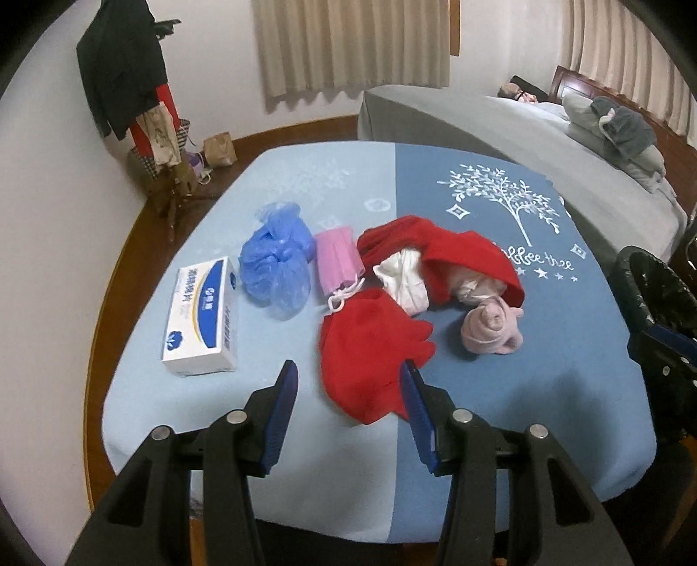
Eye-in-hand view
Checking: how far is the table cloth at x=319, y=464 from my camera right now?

Close to 15 cm.

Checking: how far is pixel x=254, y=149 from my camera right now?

Close to 179 cm.

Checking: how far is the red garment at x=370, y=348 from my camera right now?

Close to 17 cm.

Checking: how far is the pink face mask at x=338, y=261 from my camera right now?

Close to 24 cm.

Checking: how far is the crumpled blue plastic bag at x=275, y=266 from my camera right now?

Close to 22 cm.

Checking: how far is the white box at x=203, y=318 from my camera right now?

Close to 19 cm.

